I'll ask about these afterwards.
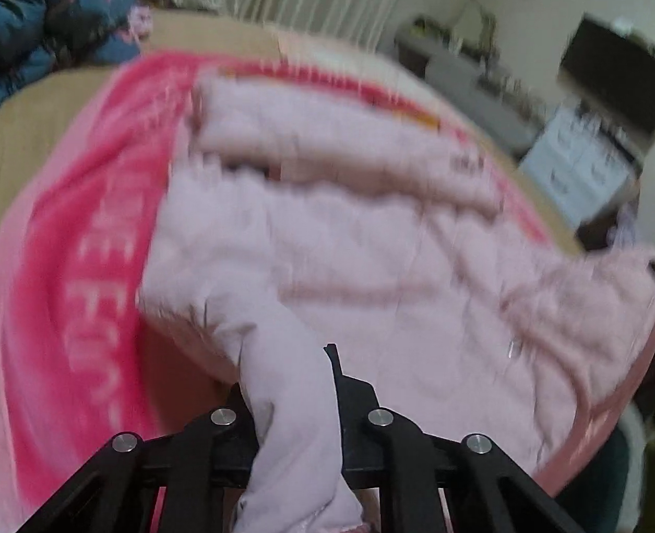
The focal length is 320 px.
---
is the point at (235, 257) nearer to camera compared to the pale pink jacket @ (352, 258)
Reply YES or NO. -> YES
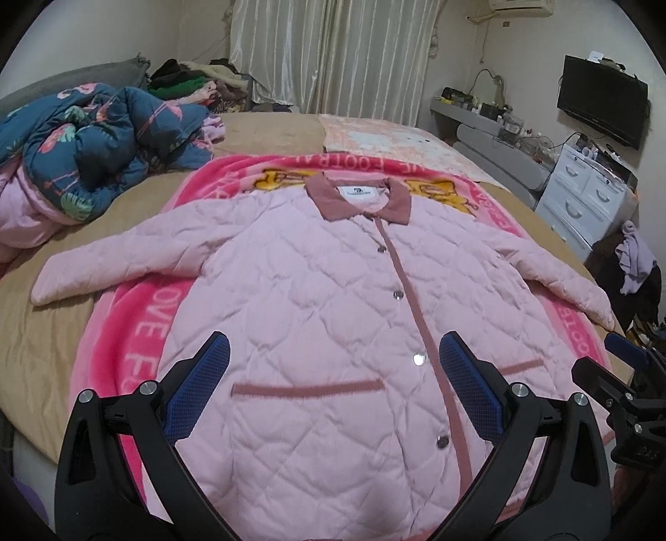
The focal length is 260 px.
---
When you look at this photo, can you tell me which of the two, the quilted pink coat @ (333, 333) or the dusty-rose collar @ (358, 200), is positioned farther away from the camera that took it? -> the dusty-rose collar
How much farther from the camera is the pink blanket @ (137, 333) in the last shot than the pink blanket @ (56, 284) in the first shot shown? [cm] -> 7.9 centimeters
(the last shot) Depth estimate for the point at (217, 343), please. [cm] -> 9.9 centimeters
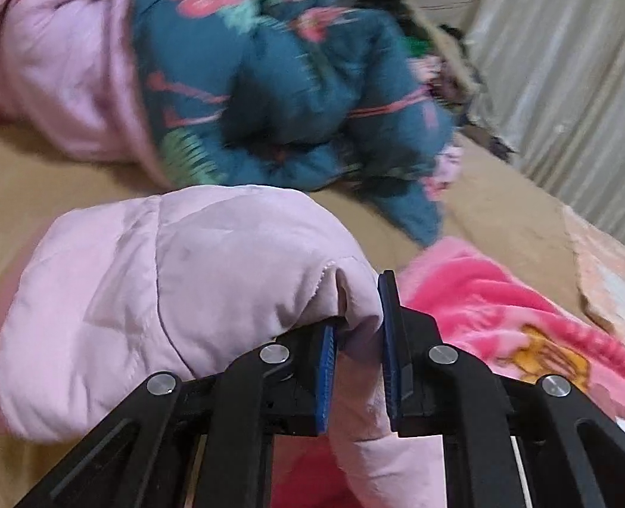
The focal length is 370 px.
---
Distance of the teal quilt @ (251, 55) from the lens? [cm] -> 46.6 centimeters
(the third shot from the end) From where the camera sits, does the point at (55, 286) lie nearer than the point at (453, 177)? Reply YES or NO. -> YES
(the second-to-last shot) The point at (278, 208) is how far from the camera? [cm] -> 46.4 centimeters
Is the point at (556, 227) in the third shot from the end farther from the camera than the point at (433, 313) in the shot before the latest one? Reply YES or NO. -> YES
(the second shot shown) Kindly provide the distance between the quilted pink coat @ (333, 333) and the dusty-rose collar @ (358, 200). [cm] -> 34.6 centimeters
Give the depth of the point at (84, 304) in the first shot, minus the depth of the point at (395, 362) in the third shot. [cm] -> 9.9 centimeters
